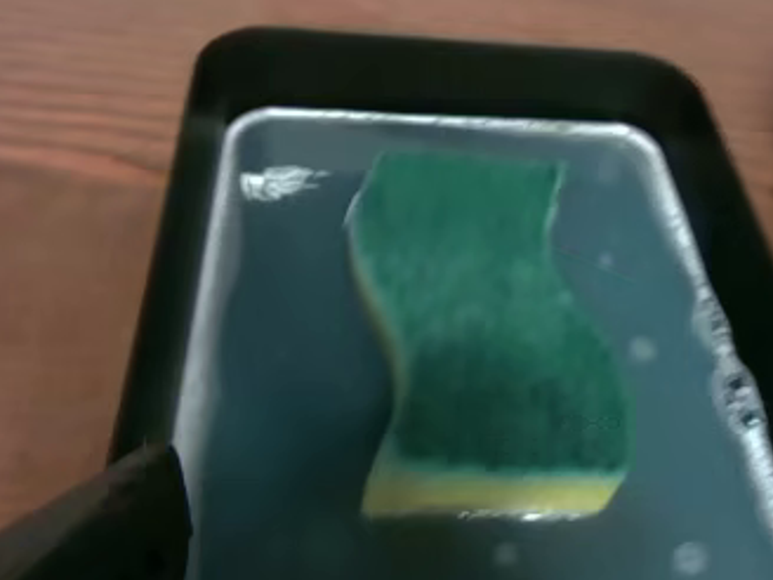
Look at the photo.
<question>So in this shot, is the green-yellow sponge right or left of the small dark rectangular tray at pixel column 182, row 267?
Options: right | left</question>
<answer>right</answer>
<question>Would the fingertips end up short of the green-yellow sponge if the gripper moved forward exactly 5cm?
Options: Yes | No</question>
<answer>Yes</answer>
